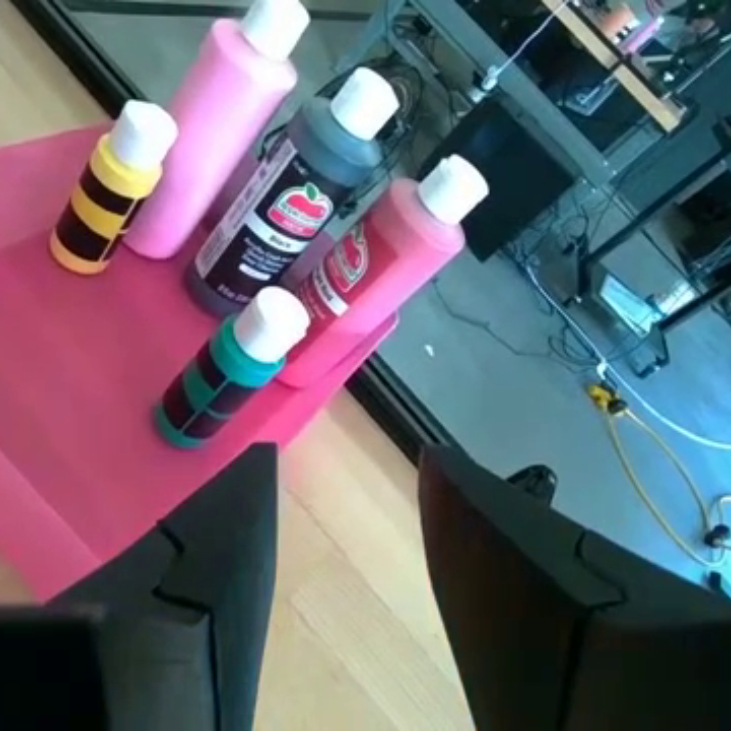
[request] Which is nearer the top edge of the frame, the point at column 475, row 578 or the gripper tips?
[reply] The gripper tips are closer to the top edge than the point at column 475, row 578.
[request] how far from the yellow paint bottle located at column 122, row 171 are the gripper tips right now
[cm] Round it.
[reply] From the fingertips, the distance to the yellow paint bottle located at column 122, row 171 comes to 25 centimetres.
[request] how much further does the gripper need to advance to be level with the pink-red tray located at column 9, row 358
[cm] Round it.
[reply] Ignoring sideways offset, the pink-red tray located at column 9, row 358 is ahead of the fingertips along the gripper's pointing direction by 20 centimetres.
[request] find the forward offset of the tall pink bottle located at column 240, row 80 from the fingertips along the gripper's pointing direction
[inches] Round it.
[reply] The approach-axis offset between the TCP and the tall pink bottle located at column 240, row 80 is 10 inches.
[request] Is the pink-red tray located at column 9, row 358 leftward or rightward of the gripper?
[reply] Relative to the end effector, the pink-red tray located at column 9, row 358 falls on the left.
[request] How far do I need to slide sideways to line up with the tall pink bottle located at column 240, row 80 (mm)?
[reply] The lateral move that lines the hand up with the tall pink bottle located at column 240, row 80 is 37 millimetres left.
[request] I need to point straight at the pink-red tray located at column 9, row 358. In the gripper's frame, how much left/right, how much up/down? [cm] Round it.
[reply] In the tool frame, pointing the fingers straight at the pink-red tray located at column 9, row 358 calls for a shift of 15 centimetres left and 5 centimetres down.
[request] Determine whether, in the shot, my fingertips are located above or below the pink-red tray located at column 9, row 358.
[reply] In the shot, the fingertips are below the pink-red tray located at column 9, row 358.
